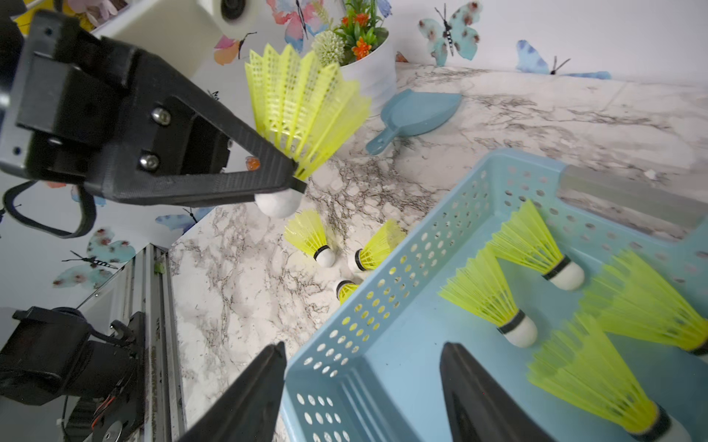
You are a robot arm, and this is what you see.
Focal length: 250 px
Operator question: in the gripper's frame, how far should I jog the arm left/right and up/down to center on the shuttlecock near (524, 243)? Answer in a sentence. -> Aligning the claw with the shuttlecock near (524, 243) in the gripper's frame takes 6.0 inches to the right and 1.2 inches down.
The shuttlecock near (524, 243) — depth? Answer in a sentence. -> The z-distance from the camera to the shuttlecock near (524, 243) is 8.9 inches.
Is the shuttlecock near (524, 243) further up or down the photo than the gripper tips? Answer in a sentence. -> The shuttlecock near (524, 243) is further up in the photo.
